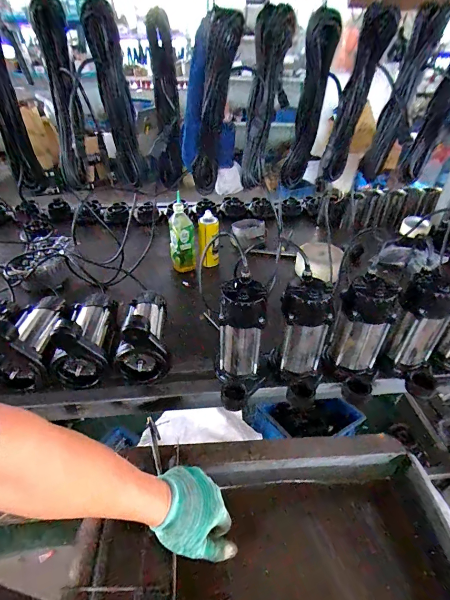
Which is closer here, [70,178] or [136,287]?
[136,287]

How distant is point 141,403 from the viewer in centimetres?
69.4

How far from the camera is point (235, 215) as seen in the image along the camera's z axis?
1.479 metres

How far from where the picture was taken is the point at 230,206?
4.728ft

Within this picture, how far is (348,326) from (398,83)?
56.9cm

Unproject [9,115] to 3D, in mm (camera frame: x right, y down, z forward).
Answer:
(-604, -518, 903)

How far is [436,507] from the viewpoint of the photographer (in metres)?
0.589

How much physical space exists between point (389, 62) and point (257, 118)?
0.986 ft

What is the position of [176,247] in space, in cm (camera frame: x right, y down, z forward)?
(-15.6, -16.8, 103.4)

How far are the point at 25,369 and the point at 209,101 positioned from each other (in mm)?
702

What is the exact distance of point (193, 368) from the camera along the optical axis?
74.5 cm

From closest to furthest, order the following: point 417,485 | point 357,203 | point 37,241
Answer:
point 417,485 → point 37,241 → point 357,203

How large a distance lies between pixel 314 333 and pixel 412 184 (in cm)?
105.6

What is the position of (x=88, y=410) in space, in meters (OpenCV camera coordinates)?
(-0.287, 0.232, 0.680)

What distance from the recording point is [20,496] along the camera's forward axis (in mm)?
316

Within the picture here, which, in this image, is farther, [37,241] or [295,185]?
[295,185]

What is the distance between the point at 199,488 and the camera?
1.589ft

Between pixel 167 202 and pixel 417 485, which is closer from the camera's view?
pixel 417 485

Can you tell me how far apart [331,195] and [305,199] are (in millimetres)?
178

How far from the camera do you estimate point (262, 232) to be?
1.166 m

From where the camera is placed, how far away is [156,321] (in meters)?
0.779

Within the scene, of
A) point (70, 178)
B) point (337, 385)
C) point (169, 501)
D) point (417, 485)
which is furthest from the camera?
point (70, 178)

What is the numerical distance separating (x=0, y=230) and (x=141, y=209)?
1.776ft
